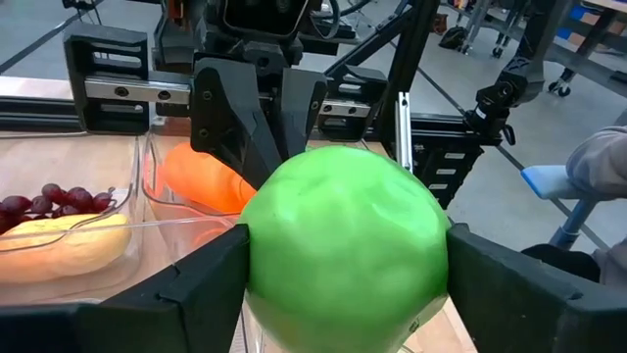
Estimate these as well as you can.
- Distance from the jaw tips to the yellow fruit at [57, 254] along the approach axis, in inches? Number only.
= 5.6
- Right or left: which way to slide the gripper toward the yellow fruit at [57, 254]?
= left
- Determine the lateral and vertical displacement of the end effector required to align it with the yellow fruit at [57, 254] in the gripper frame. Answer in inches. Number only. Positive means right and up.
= (-9.5, -4.1)
